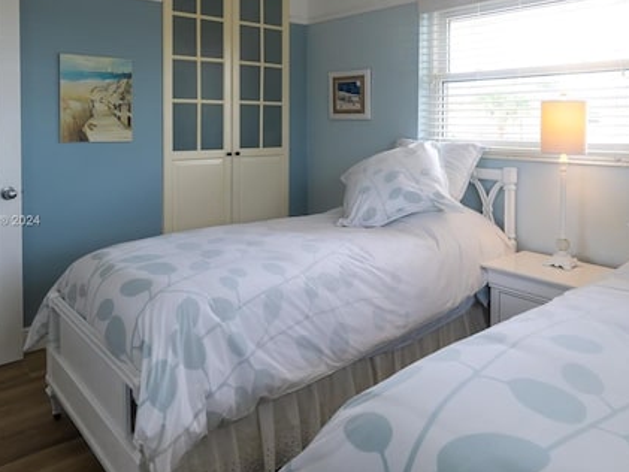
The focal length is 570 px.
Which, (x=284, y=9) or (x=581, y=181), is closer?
(x=581, y=181)

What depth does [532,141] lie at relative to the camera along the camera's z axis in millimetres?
2988

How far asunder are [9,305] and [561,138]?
9.70 feet

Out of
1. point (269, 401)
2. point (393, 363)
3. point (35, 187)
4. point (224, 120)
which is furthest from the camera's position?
point (224, 120)

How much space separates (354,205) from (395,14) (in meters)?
1.46

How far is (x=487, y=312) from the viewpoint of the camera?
283cm

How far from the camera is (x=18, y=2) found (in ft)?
9.87

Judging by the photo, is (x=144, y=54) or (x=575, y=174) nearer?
(x=575, y=174)

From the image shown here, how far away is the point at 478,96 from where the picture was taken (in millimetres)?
3227

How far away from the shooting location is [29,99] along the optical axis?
10.3ft

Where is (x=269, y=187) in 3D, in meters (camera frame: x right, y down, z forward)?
(-0.33, -0.36, 4.23)

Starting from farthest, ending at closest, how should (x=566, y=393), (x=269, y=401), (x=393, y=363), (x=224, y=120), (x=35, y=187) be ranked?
(x=224, y=120), (x=35, y=187), (x=393, y=363), (x=269, y=401), (x=566, y=393)

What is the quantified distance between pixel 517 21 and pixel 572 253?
1.28 meters

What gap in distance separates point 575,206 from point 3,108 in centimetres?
300

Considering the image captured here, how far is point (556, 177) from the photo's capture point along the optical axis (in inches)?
113

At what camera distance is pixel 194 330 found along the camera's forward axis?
177 centimetres

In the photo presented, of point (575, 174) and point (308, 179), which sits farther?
point (308, 179)

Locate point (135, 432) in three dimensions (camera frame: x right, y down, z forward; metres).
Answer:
(-0.51, 0.56, 1.65)

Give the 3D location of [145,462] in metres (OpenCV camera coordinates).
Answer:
(-0.50, 0.68, 1.72)

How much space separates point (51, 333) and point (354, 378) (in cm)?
131

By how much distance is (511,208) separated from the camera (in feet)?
9.93

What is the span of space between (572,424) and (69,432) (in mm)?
2166

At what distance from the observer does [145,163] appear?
3.63 metres
